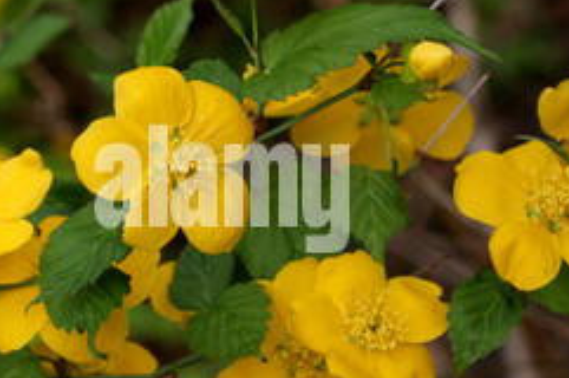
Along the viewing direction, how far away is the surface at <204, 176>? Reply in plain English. 0.307 m or so.
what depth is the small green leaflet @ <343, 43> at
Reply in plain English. Somewhere near 0.307 m.
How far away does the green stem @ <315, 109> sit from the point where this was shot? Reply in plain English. Roughly 0.320 m.
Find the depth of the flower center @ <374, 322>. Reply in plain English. Its depth is about 0.326 m.
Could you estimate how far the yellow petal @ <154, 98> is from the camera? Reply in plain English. It's 0.307 m away.
